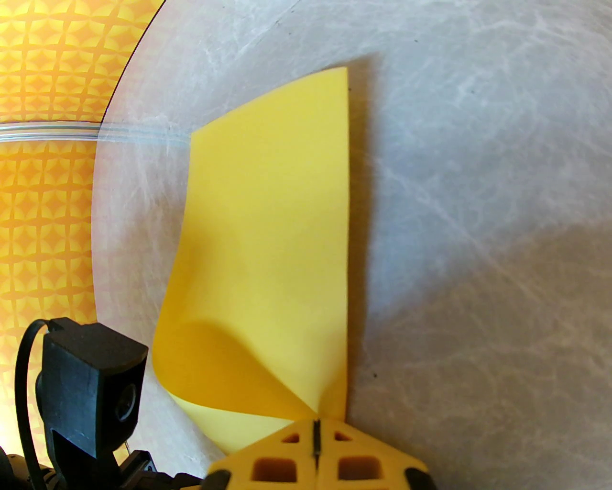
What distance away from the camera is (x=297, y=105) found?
0.087 m

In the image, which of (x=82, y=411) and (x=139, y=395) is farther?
(x=139, y=395)

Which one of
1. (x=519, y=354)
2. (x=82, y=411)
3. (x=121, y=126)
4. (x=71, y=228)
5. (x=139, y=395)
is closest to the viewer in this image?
(x=519, y=354)

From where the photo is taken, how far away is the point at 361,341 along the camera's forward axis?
0.269 feet

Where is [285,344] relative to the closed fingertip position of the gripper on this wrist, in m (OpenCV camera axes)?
(-0.010, -0.024, 0.006)

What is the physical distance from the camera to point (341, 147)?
0.080 metres

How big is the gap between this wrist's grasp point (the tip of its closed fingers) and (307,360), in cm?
2.1

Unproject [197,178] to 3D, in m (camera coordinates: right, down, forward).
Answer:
(-0.048, -0.036, 0.127)

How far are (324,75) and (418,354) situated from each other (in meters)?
0.080

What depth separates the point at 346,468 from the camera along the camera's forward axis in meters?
0.071

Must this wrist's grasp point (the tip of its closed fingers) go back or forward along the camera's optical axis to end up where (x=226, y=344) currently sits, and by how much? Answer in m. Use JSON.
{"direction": "forward", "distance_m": 0.024}

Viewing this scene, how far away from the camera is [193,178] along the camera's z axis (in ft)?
0.426

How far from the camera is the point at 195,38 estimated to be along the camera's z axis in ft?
0.515

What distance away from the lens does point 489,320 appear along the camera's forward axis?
0.058 meters

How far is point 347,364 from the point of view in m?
0.086

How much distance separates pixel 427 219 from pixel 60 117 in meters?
0.762

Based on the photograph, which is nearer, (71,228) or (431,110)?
(431,110)

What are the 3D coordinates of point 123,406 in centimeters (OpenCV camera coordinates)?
(-7.2, 5.5, 9.7)

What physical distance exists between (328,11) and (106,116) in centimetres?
56.6

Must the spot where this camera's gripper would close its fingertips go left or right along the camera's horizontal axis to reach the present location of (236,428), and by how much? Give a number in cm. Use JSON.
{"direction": "left", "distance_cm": 3.1}

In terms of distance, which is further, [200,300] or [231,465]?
[200,300]

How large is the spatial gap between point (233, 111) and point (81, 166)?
26.26 inches

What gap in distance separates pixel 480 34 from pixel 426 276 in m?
0.061

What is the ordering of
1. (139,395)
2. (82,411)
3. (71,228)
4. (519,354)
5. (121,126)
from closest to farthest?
(519,354)
(82,411)
(139,395)
(121,126)
(71,228)

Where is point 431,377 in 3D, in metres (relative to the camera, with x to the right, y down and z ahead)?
(0.028, 0.027, 0.068)

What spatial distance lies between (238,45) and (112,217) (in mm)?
286

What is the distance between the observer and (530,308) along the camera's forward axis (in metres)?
0.051
